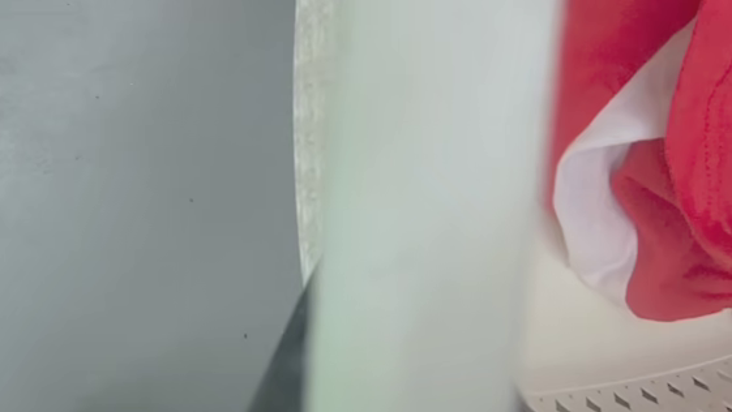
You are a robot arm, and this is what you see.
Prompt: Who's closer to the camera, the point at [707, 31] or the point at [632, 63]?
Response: The point at [707, 31], it seems.

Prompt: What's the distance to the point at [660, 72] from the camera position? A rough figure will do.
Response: Looks like 18 cm.

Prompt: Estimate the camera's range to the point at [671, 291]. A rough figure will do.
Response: It's roughly 22 cm from the lens.

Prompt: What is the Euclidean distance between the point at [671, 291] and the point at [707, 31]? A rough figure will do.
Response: They're about 10 cm apart.

